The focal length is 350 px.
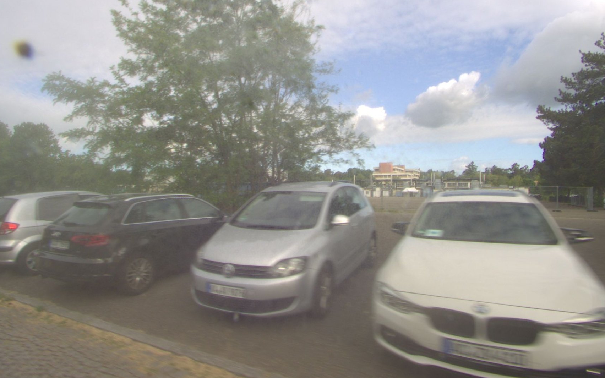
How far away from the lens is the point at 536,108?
41.0 m

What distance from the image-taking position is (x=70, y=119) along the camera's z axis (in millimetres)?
10212

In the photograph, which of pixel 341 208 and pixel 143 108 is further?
pixel 143 108

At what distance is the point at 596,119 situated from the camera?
38.1m

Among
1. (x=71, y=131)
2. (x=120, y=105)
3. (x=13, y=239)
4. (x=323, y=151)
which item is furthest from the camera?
(x=323, y=151)

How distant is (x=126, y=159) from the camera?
472 inches

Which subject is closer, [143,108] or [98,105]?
[98,105]

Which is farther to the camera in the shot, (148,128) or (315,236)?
(148,128)

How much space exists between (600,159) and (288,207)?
2011 inches

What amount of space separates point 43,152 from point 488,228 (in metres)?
60.3

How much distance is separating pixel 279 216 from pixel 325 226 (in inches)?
64.2

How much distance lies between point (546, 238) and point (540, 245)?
0.67 meters

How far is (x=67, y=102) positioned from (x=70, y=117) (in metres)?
0.42

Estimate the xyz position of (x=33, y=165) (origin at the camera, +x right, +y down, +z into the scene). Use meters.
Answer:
(-39.87, -3.27, 49.98)

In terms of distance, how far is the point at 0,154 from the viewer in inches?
2184

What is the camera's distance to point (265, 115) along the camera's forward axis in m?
10.5

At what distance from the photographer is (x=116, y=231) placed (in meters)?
4.82

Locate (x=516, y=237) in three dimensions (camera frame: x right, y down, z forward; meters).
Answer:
(2.29, 0.50, 3.85)

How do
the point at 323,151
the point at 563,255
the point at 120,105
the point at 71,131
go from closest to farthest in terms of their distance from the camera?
1. the point at 563,255
2. the point at 71,131
3. the point at 120,105
4. the point at 323,151

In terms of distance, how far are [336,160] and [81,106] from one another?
9548 mm

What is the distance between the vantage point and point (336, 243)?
4.47 metres

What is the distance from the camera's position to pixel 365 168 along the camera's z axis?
1625 centimetres

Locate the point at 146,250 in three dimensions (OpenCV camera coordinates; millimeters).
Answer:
(-2482, 941, 5417)
